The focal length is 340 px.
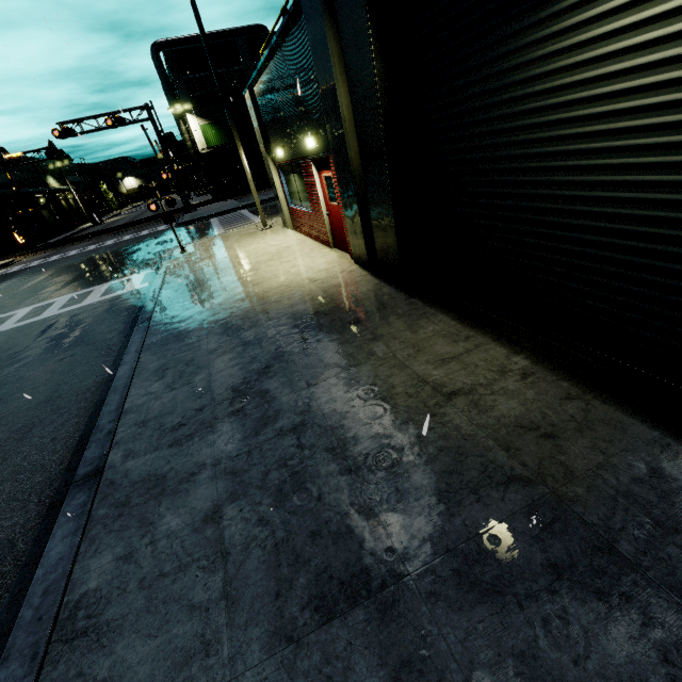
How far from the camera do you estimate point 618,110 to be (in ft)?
9.22

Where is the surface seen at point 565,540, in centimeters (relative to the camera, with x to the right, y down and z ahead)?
(151, 134, 229)

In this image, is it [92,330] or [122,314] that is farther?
[122,314]

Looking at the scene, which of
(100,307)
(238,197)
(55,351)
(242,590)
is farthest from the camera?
(238,197)

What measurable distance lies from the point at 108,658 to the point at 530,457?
3.41 meters

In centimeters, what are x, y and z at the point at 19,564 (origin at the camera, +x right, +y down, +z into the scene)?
(-320, 222, 339)

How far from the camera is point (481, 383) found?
149 inches

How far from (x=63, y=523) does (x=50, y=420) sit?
3.17 meters

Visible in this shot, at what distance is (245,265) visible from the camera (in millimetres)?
10562

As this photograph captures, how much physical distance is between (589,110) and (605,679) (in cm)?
405

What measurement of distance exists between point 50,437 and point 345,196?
6812 mm

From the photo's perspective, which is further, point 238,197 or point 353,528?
point 238,197

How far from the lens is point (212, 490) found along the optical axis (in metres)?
3.31

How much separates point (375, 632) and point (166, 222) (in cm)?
1546

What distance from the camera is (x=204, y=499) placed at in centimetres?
325

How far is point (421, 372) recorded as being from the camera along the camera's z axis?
13.7ft

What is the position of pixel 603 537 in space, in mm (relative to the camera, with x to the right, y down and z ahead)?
(1742, 1304, 2262)

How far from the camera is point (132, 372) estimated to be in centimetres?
586

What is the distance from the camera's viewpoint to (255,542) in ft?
9.06

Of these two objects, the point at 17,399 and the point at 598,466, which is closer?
the point at 598,466

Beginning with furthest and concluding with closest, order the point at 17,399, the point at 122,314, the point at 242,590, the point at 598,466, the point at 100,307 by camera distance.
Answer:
the point at 100,307, the point at 122,314, the point at 17,399, the point at 598,466, the point at 242,590

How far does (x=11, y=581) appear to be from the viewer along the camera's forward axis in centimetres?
325

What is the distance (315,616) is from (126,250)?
24635mm
